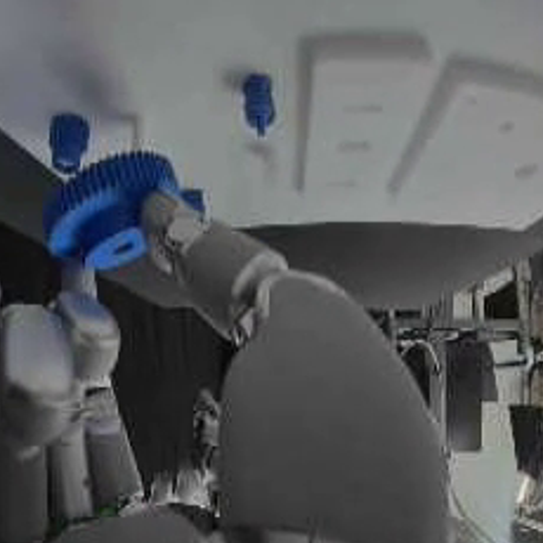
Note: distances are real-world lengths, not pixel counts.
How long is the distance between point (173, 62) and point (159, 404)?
162.3 cm

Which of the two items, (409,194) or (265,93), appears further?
(409,194)

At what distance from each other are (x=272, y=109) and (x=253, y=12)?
37 millimetres

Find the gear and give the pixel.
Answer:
(116, 213)

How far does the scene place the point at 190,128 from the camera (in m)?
0.166

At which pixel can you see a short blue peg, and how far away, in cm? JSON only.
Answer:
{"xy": [72, 138], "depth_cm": 13.4}

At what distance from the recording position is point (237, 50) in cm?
12.4

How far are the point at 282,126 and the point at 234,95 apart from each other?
0.108 feet

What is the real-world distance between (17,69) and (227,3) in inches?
3.66

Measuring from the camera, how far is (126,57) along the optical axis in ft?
0.380

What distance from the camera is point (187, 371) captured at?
204.8 centimetres

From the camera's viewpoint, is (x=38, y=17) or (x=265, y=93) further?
(x=265, y=93)

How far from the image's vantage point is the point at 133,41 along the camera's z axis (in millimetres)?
110

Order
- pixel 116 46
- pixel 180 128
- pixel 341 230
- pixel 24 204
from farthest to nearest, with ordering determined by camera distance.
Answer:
pixel 341 230
pixel 24 204
pixel 180 128
pixel 116 46

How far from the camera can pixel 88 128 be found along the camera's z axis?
0.145 m

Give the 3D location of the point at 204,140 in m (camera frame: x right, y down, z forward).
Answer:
(-0.035, -0.061, 0.177)

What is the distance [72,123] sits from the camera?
5.29 inches

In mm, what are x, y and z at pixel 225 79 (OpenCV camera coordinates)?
(-16, -70, 138)

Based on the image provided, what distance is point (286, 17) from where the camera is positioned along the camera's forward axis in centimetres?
11.2
